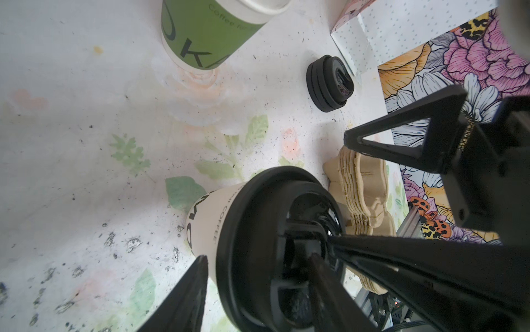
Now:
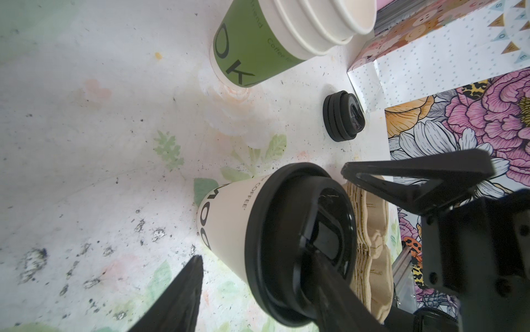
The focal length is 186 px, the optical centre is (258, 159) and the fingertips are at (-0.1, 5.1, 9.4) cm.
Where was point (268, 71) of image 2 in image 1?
[224, 46]
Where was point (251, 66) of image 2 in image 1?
[204, 43]
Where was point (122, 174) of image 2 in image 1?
[79, 188]
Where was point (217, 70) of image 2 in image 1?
[173, 55]
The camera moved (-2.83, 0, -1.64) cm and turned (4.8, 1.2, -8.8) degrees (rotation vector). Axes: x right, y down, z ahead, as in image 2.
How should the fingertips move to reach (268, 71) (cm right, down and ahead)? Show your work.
Same point in image 1: (224, 46)
Lens distortion: small
Corrected for the turn = (224, 46) rotated by (-4.8, -1.2, 8.8) degrees = (237, 62)
Parallax in x = 237 - 268 = -31 px
Pixels from centre = 237 - 258 = -21 px
Depth = (focal length * move right - pixels from centre * move ahead) / parallax = (186 * (-2.83) - (-21) * (-1.64)) / (-31) = (-526.38 - 34.44) / (-31) = -560.82 / (-31) = 18.1 cm
Right of the camera ≈ 1.0 cm
Down from the camera ≈ -8.0 cm
Offset = (right, down, depth) - fingertips = (1.0, -8.0, 18.1) - (-0.1, 5.1, 9.4) = (1.1, -13.1, 8.7) cm
If I closed now, would that point be between the fingertips? no
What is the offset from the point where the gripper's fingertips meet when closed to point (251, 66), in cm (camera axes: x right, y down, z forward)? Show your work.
Same point in image 1: (204, 43)
Lens distortion: small
Corrected for the turn = (204, 43) rotated by (-4.8, -1.2, 8.8) degrees = (219, 56)
Parallax in x = 219 - 251 = -32 px
Pixels from centre = 219 - 258 = -39 px
Depth = (focal length * move right - pixels from centre * move ahead) / parallax = (186 * (-2.83) - (-39) * (-1.64)) / (-32) = (-526.38 - 63.96) / (-32) = -590.34 / (-32) = 18.4 cm
Right of the camera ≈ -0.7 cm
Down from the camera ≈ -8.6 cm
Offset = (right, down, depth) - fingertips = (-0.7, -8.6, 18.4) - (-0.1, 5.1, 9.4) = (-0.6, -13.7, 9.0) cm
If I closed now, would that point be between the fingertips? no
